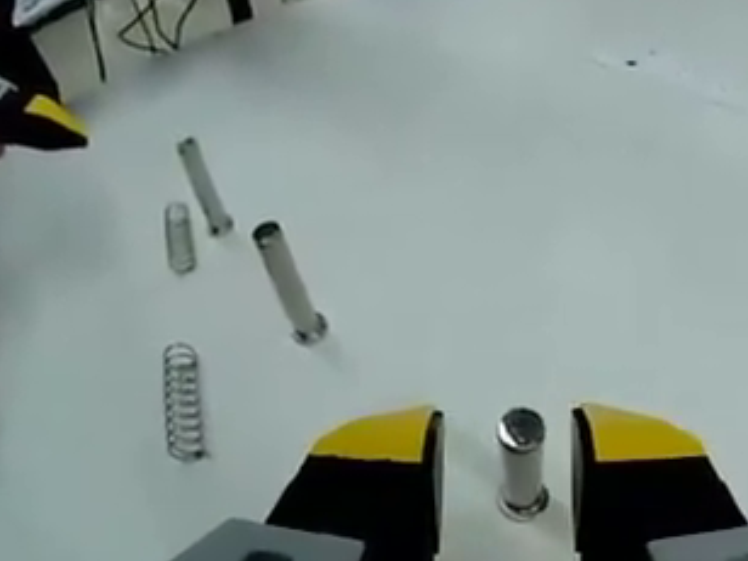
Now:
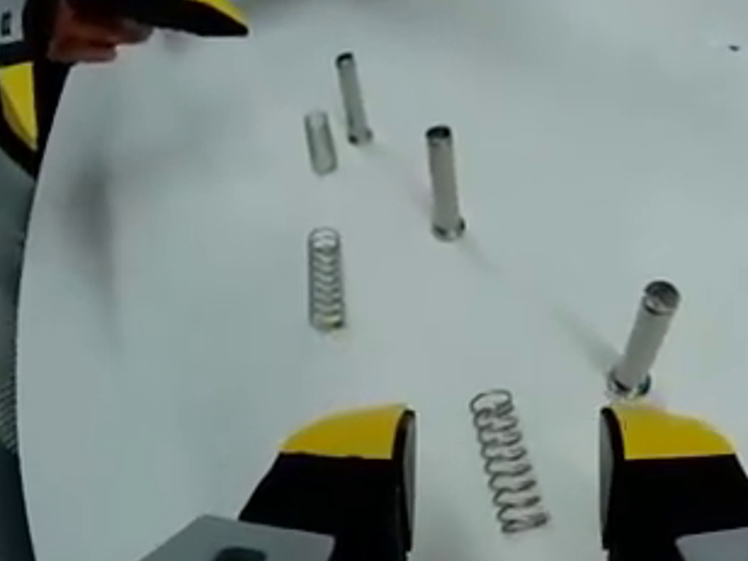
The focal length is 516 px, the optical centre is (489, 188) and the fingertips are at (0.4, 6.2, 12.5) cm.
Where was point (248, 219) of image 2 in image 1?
[110, 334]
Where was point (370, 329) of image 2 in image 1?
[233, 454]
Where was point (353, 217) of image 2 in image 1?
[212, 324]
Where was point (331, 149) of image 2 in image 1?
[190, 244]
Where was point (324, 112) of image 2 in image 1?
[183, 203]
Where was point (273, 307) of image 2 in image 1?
[135, 436]
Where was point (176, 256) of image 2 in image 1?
[46, 381]
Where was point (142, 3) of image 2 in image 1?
out of view
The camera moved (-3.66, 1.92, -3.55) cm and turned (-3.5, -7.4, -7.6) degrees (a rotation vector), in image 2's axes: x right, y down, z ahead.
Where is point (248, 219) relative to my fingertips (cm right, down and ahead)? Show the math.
In image 1: (110, 334)
Lens distortion: too large to triangulate
Depth ≈ 26.2 cm
Right of the camera ≈ -13.2 cm
Down from the camera ≈ 1.7 cm
From the fingertips = (right, down, depth) - fingertips = (-13.2, 1.7, 26.2) - (0.4, 6.2, 12.5) = (-13.6, -4.5, 13.7) cm
Would closing now pinch that exact spot? no
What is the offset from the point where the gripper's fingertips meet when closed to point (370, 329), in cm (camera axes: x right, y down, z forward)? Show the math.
In image 1: (233, 454)
Lens distortion: too large to triangulate
Depth ≈ 20.7 cm
Right of the camera ≈ -5.0 cm
Down from the camera ≈ 5.9 cm
From the fingertips = (right, down, depth) - fingertips = (-5.0, 5.9, 20.7) - (0.4, 6.2, 12.5) = (-5.4, -0.3, 8.2) cm
Would closing now pinch that exact spot? no
